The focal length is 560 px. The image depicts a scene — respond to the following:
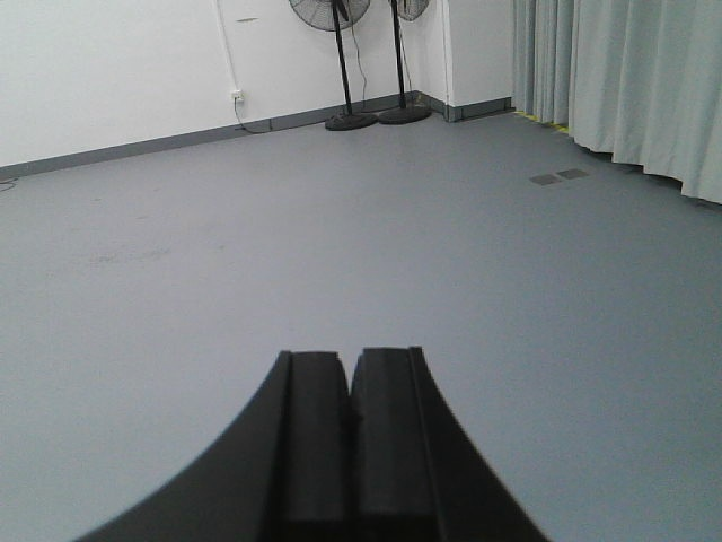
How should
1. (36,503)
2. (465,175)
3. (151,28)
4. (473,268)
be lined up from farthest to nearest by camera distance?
(151,28) → (465,175) → (473,268) → (36,503)

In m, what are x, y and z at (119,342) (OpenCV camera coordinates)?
(-0.754, 0.317, 1.836)

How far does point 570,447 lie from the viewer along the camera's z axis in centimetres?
120.2

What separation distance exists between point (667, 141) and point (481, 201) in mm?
762

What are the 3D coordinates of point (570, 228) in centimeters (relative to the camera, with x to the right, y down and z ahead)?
(83.9, -6.6, 211.2)

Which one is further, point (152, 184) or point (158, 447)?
point (152, 184)

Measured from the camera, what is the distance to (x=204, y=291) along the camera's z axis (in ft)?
6.78

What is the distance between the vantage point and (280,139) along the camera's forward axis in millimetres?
3939

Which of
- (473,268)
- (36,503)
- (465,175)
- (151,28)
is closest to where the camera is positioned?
(36,503)

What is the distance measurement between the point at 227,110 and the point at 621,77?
2696mm

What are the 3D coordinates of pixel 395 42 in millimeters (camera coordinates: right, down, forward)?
(323, -1406, 3846)

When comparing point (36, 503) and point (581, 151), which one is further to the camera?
point (581, 151)

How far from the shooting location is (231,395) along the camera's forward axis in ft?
4.97

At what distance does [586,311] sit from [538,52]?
2.07 meters

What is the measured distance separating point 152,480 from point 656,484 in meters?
1.06

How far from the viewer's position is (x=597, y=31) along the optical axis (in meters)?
2.53

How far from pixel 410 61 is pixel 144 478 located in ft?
11.71

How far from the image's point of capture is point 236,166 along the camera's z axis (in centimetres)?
350.1

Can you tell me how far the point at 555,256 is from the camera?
1933mm

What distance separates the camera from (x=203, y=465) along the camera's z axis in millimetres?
91

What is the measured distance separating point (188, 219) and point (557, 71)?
6.900 ft

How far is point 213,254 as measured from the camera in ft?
7.72
